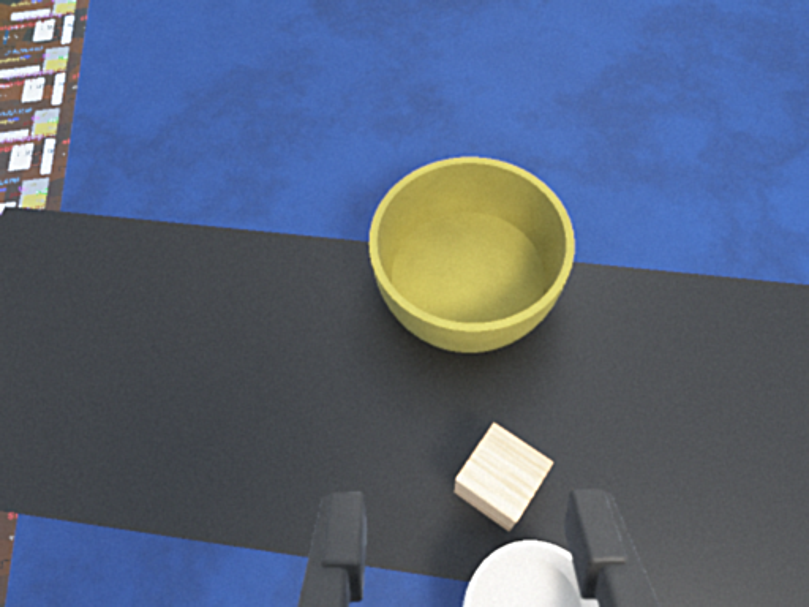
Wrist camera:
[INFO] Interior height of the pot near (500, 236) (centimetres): 4.4 cm
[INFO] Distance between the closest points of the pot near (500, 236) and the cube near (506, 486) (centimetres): 4.6 cm
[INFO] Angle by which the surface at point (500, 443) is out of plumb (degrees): 90°
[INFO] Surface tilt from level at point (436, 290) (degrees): 0°
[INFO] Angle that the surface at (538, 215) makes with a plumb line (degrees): 6°
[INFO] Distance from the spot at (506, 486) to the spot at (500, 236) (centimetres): 16.7 cm
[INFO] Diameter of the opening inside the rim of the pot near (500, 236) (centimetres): 10.8 cm
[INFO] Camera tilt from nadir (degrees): 27°
